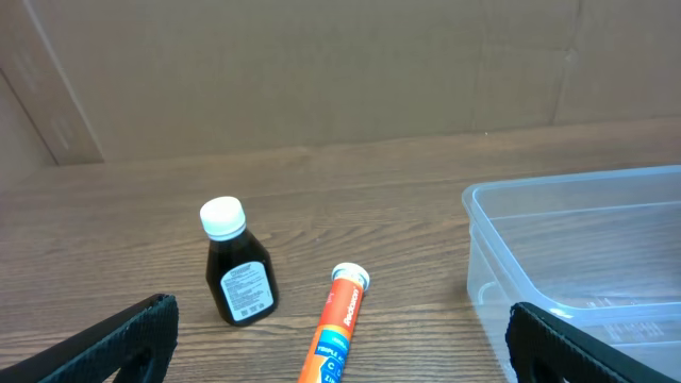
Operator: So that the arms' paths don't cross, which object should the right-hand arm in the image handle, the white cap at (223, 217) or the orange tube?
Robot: the orange tube
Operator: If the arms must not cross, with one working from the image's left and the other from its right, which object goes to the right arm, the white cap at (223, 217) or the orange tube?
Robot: the orange tube
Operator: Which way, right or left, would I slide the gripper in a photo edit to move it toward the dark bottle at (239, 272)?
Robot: left
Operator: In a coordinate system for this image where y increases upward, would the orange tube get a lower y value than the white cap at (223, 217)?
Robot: yes
